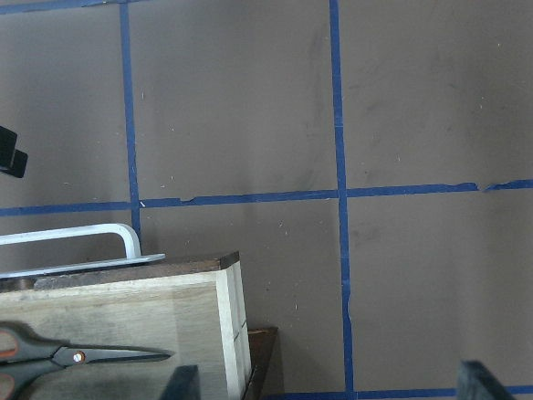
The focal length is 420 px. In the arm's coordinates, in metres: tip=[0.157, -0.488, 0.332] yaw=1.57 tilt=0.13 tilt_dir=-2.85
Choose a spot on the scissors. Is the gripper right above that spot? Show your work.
Scissors: pixel (29, 356)
Going straight down, the gripper lands at: (317, 274)
Offset right in the image ≈ -0.238 m
Offset up in the image ≈ -0.047 m
Image right, in the arm's axes = (cos(yaw), sin(yaw)) = (cos(1.57), sin(1.57)) = (0.001, 1.000)
Image up, in the arm's axes = (-sin(yaw), cos(yaw)) = (-1.000, 0.001)
Move = offset right · image right + offset up · image up = -0.238 · (0.001, 1.000) + (-0.047) · (-1.000, 0.001) = (0.047, -0.238) m
Goal = tip + move = (0.157, -0.488) + (0.047, -0.238) = (0.204, -0.726) m
Length of the move = √(0.047² + (-0.238)²) = 0.243 m
Lined up (within 0.02 m)? 0.243 ≥ 0.02, so no
